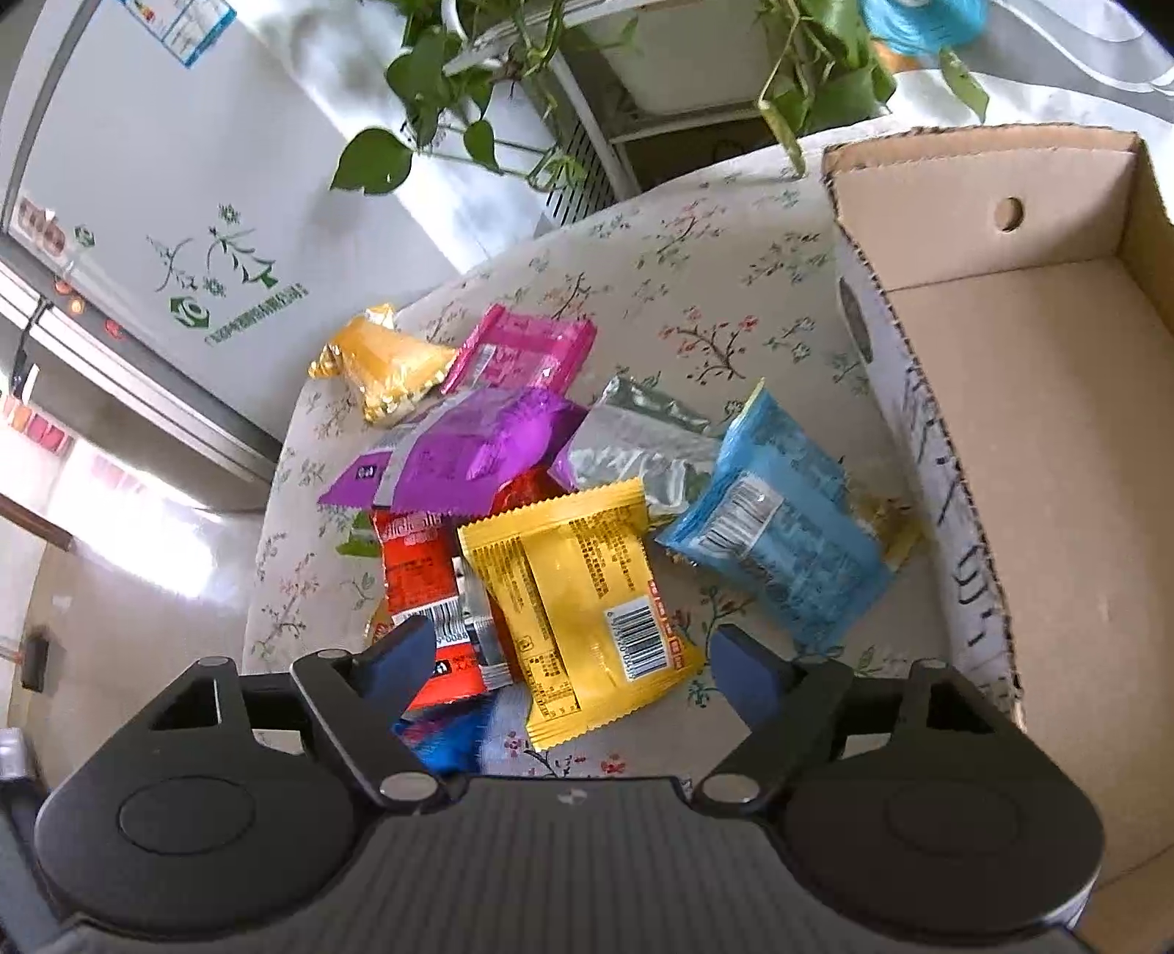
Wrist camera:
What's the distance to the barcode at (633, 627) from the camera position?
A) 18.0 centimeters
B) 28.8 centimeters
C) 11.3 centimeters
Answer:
A) 18.0 centimeters
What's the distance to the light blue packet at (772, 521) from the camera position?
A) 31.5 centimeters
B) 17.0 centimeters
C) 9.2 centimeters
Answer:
B) 17.0 centimeters
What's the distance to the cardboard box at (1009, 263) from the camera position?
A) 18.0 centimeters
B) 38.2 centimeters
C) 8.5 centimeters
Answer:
A) 18.0 centimeters
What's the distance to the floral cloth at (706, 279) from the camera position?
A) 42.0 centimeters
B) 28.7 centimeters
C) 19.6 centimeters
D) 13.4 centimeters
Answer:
B) 28.7 centimeters
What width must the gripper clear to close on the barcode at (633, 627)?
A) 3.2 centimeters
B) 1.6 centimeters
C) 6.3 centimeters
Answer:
B) 1.6 centimeters
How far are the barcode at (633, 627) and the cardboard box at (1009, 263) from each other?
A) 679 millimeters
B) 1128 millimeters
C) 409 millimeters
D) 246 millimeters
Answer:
D) 246 millimeters
